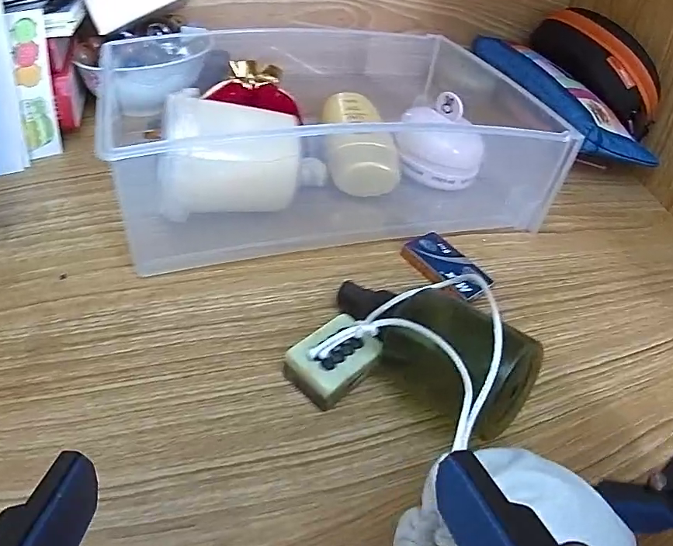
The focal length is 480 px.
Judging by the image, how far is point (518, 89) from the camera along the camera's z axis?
0.948 feet

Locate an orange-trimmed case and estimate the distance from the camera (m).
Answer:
[610, 60], 0.369 m

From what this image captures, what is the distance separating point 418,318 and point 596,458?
113mm

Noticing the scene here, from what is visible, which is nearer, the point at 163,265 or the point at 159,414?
the point at 159,414

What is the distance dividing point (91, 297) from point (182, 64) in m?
0.183

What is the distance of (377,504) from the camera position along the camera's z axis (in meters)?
0.159

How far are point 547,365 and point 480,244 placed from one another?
8.9 centimetres

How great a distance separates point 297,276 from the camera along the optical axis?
0.236 metres

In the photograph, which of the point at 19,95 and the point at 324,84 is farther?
the point at 324,84

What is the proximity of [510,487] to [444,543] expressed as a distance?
2.5cm

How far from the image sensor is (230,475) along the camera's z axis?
0.157m

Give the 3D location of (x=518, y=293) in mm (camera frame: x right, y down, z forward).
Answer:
(104, 9, 258)

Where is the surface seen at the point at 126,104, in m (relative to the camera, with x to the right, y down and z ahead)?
(-0.143, -0.124, 0.300)

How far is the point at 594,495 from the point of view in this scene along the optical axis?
125 mm

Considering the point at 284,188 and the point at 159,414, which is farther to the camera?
the point at 284,188

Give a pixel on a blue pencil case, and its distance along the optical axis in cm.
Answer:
(563, 99), 37.5 cm

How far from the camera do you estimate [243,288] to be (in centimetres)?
22.4

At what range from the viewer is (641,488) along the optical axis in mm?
137

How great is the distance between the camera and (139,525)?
5.32 inches
